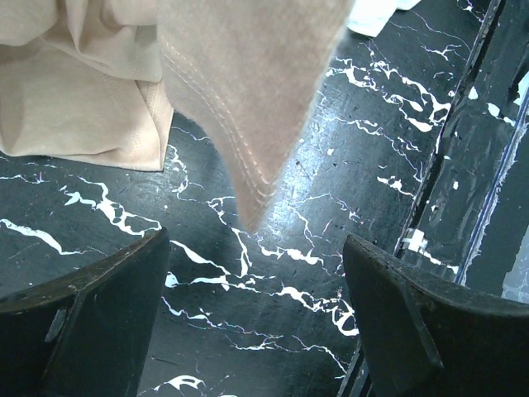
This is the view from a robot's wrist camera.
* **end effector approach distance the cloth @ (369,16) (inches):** 9
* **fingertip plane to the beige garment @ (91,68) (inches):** 6
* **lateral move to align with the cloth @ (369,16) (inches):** 4 to the right
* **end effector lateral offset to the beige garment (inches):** 5 to the left
